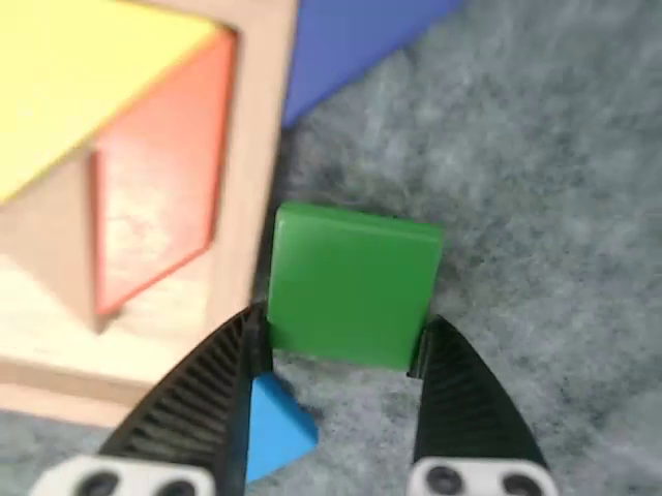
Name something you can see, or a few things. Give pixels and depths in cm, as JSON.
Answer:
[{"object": "green square", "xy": [352, 284], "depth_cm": 11.4}]

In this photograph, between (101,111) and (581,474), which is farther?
(581,474)

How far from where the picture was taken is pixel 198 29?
9.8 centimetres

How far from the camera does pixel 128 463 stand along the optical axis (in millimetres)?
75

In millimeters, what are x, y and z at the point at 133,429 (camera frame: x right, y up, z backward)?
(-34, -33, -83)

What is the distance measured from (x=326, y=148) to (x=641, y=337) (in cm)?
10.4

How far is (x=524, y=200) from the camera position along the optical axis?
0.120m

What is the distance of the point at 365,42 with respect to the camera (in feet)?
0.332

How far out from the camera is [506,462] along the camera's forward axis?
7.5 cm

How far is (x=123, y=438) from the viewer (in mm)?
81

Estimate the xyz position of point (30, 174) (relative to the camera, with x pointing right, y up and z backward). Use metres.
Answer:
(-0.069, 0.016, -0.110)

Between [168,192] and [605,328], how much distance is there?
0.405 ft

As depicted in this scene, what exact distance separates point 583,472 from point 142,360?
14.5cm

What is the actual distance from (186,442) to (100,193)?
0.063 metres

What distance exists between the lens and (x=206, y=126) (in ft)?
0.345

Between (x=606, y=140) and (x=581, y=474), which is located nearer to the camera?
(x=606, y=140)

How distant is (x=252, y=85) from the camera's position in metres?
0.102
